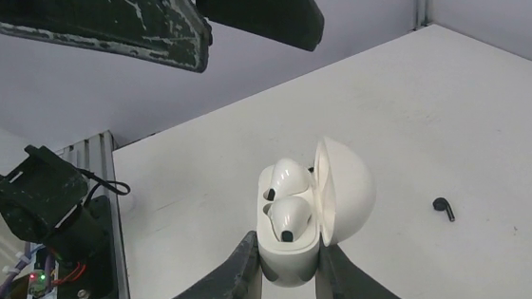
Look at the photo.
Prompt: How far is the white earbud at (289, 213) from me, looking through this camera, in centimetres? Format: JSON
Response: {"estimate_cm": 11.6}

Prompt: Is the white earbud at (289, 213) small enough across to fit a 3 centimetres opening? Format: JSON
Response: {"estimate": true}

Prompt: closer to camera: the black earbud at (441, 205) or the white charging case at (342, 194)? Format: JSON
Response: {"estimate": "white charging case"}

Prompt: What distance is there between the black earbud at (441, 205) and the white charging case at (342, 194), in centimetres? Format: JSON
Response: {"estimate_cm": 34.7}

